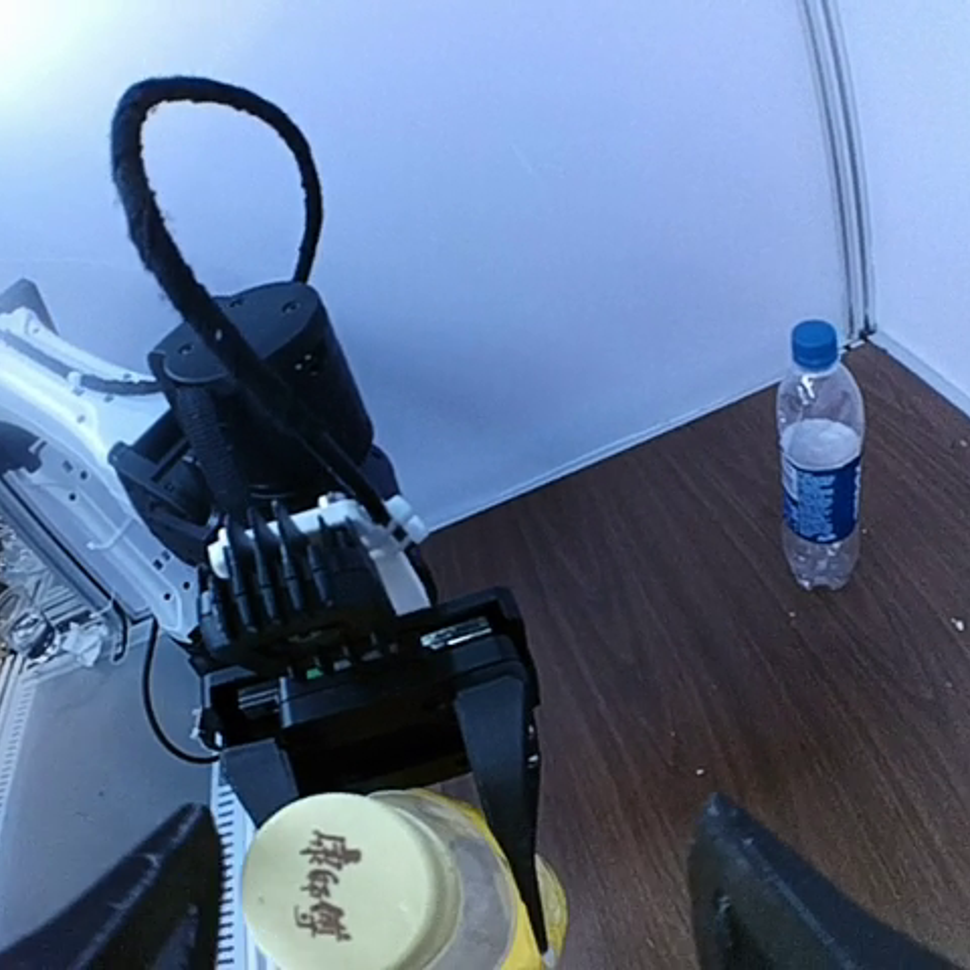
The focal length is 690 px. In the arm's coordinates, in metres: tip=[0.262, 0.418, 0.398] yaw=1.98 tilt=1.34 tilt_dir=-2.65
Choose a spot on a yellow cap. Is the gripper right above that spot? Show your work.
Yellow cap: pixel (348, 880)
Going straight down, the gripper lands at: (457, 848)
Gap right in the image: about -0.009 m
Gap up in the image: about -0.009 m
Image right, in the arm's axes = (cos(yaw), sin(yaw)) = (cos(1.98), sin(1.98)) = (-0.398, 0.917)
Image up, in the arm's axes = (-sin(yaw), cos(yaw)) = (-0.917, -0.398)
Move = gap right * image right + gap up * image up = -0.009 * (-0.398, 0.917) + (-0.009) * (-0.917, -0.398) = (0.012, -0.005) m
Goal = tip + move = (0.262, 0.418) + (0.012, -0.005) = (0.274, 0.413) m
Distance to move = sqrt(0.012^2 + (-0.005)^2) = 0.013 m
Lined up (within 0.02 m)? 0.013 < 0.02, so yes
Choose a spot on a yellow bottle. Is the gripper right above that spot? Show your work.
Yellow bottle: pixel (389, 880)
Going straight down, the gripper lands at: (457, 848)
Gap right in the image: about -0.004 m
Gap up in the image: about -0.009 m
Image right, in the arm's axes = (cos(yaw), sin(yaw)) = (cos(1.98), sin(1.98)) = (-0.398, 0.917)
Image up, in the arm's axes = (-sin(yaw), cos(yaw)) = (-0.917, -0.398)
Move = gap right * image right + gap up * image up = -0.004 * (-0.398, 0.917) + (-0.009) * (-0.917, -0.398) = (0.010, 0.000) m
Goal = tip + move = (0.262, 0.418) + (0.010, 0.000) = (0.272, 0.418) m
Distance to move = sqrt(0.010^2 + 0.000^2) = 0.010 m
Lined up (within 0.02 m)? 0.010 < 0.02, so yes
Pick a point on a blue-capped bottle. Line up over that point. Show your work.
Blue-capped bottle: pixel (821, 403)
Going straight down, the gripper lands at: (457, 848)
Gap right in the image: about 0.188 m
Gap up in the image: about 0.303 m
Image right, in the arm's axes = (cos(yaw), sin(yaw)) = (cos(1.98), sin(1.98)) = (-0.398, 0.917)
Image up, in the arm's axes = (-sin(yaw), cos(yaw)) = (-0.917, -0.398)
Move = gap right * image right + gap up * image up = 0.188 * (-0.398, 0.917) + 0.303 * (-0.917, -0.398) = (-0.353, 0.052) m
Goal = tip + move = (0.262, 0.418) + (-0.353, 0.052) = (-0.091, 0.470) m
Distance to move = sqrt((-0.353)^2 + 0.052^2) = 0.357 m
Lined up before moving (within 0.02 m)? 0.357 >= 0.02, so no
